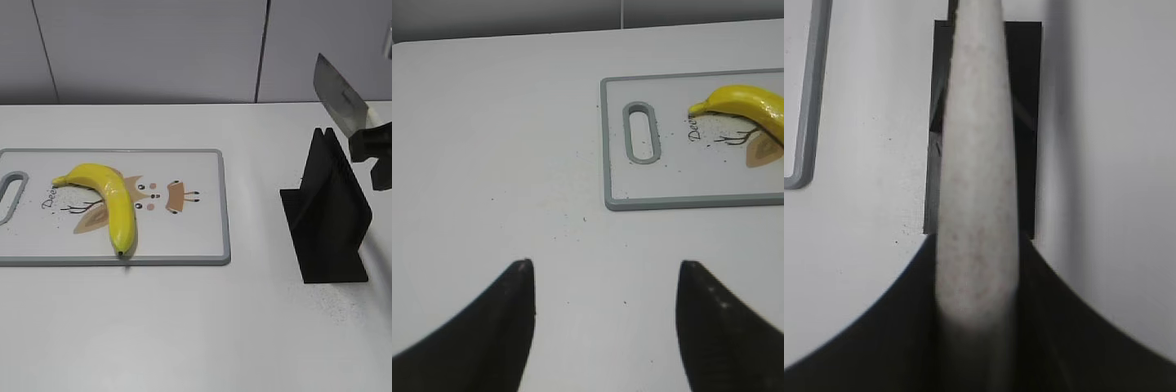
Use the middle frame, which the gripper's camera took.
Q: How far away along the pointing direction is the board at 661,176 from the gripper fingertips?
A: 31.1 centimetres
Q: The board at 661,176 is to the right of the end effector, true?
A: yes
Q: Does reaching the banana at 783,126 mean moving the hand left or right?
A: right
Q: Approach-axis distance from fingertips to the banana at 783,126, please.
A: 33.6 centimetres
